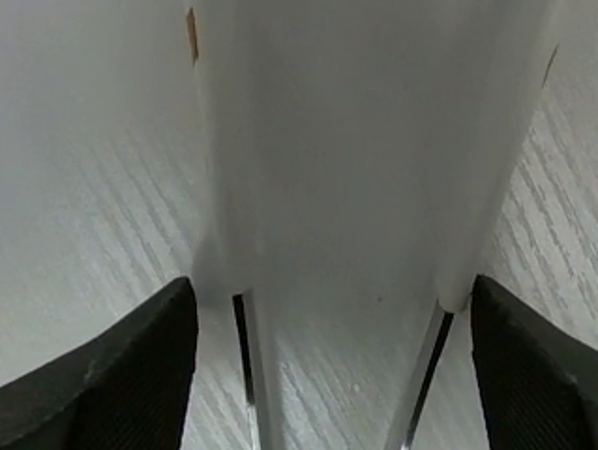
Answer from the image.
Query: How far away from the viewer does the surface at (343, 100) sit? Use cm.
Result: 14.3 centimetres from the camera.
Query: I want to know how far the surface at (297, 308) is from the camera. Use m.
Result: 0.155 metres, roughly.
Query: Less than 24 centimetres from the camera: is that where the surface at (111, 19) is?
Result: yes
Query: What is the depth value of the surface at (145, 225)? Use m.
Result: Roughly 0.153 metres from the viewpoint.
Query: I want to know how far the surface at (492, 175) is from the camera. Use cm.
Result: The camera is 14.4 centimetres from the surface at (492, 175).
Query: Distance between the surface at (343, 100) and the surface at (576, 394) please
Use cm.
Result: Roughly 7.4 centimetres.
